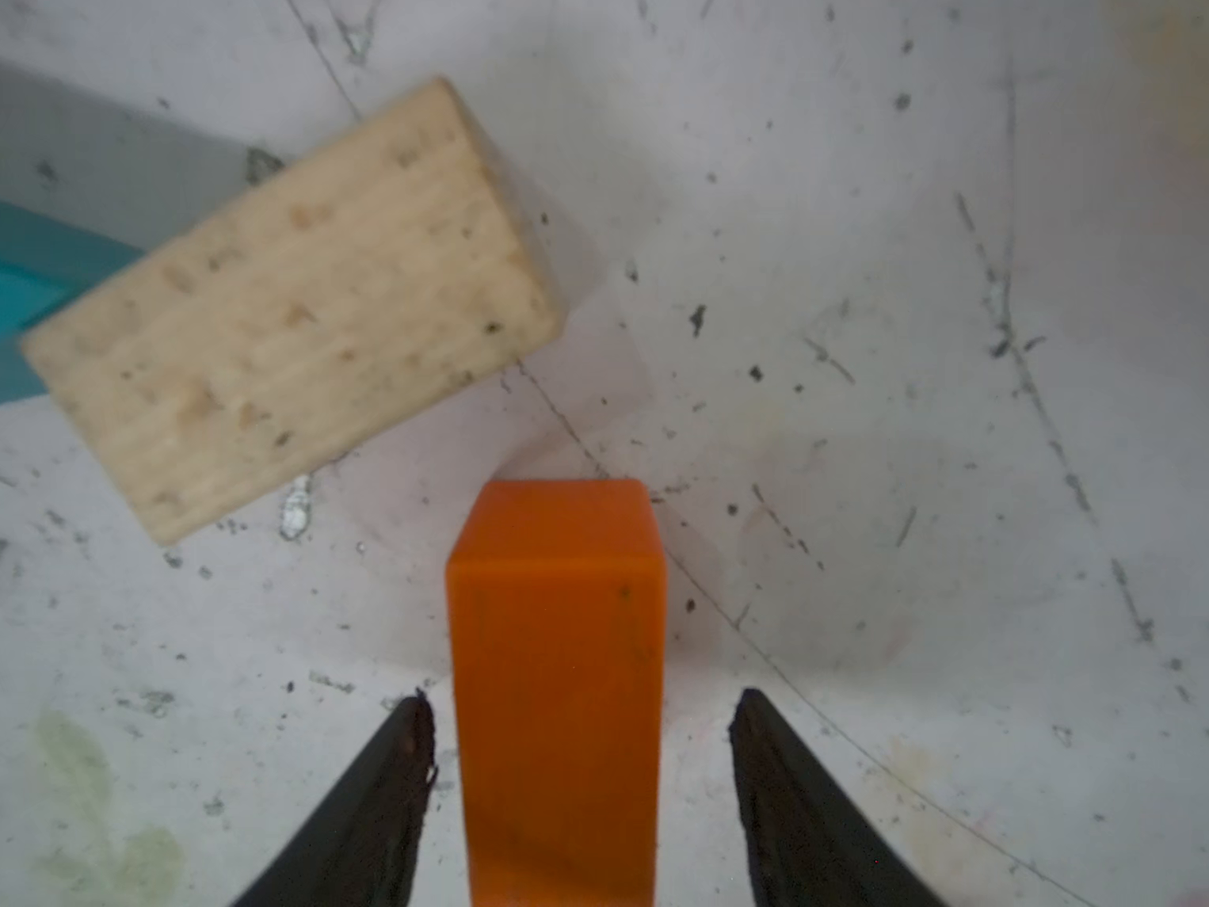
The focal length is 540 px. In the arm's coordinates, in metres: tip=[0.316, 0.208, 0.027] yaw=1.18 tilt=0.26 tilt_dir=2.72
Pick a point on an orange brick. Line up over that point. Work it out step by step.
Orange brick: at (556, 655)
Spot straight below the gripper: (578, 728)
Error right in the picture ≈ -0.003 m
Error up in the picture ≈ 0.025 m
Picture right, in the arm's axes = (cos(yaw), sin(yaw)) = (cos(1.18), sin(1.18)) = (0.381, 0.925)
Picture up, in the arm's axes = (-sin(yaw), cos(yaw)) = (-0.925, 0.381)
Move = error right · picture right + error up · picture up = -0.003 · (0.381, 0.925) + 0.025 · (-0.925, 0.381) = (-0.024, 0.007) m
Goal = tip + move = (0.316, 0.208) + (-0.024, 0.007) = (0.292, 0.215) m
Length of the move = √((-0.024)² + 0.007²) = 0.025 m
Lined up to begin with (within 0.02 m)? 0.025 ≥ 0.02, so no
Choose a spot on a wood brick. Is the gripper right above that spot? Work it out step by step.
Wood brick: at (291, 310)
Spot straight below the gripper: (578, 728)
Error right in the picture ≈ -0.034 m
Error up in the picture ≈ 0.068 m
Picture right, in the arm's axes = (cos(yaw), sin(yaw)) = (cos(1.18), sin(1.18)) = (0.381, 0.925)
Picture up, in the arm's axes = (-sin(yaw), cos(yaw)) = (-0.925, 0.381)
Move = error right · picture right + error up · picture up = -0.034 · (0.381, 0.925) + 0.068 · (-0.925, 0.381) = (-0.076, -0.006) m
Goal = tip + move = (0.316, 0.208) + (-0.076, -0.006) = (0.240, 0.202) m
Length of the move = √((-0.076)² + (-0.006)²) = 0.076 m
Lined up (within 0.02 m)? 0.076 ≥ 0.02, so no
